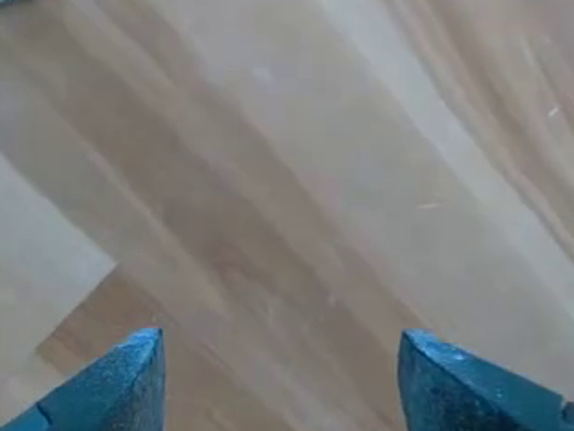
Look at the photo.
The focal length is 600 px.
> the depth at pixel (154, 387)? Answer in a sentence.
From the lens, pixel (154, 387) is about 9.2cm away.
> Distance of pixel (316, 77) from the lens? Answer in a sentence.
In camera coordinates, pixel (316, 77) has a depth of 17.2cm.
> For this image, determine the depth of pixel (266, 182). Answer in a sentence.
Looking through the camera, pixel (266, 182) is about 17.0cm away.
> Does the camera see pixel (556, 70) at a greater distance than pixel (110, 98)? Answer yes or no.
Yes.
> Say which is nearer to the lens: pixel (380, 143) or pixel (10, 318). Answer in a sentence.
Pixel (380, 143) and pixel (10, 318) differ in depth, and the closer of them is pixel (10, 318).
